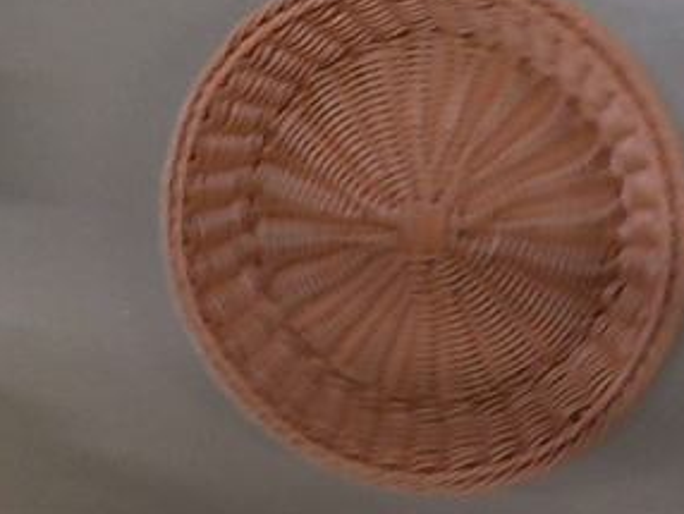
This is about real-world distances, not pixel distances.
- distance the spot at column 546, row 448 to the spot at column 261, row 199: 22.2 cm
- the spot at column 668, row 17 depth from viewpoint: 49.2 cm
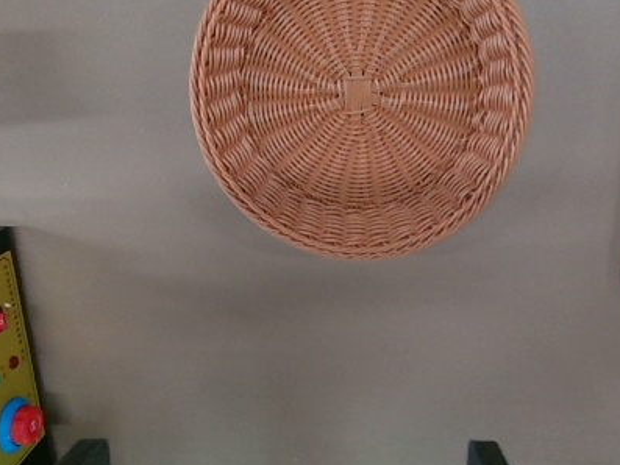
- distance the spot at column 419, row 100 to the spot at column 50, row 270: 43.0 cm
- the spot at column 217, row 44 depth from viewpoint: 53.4 cm
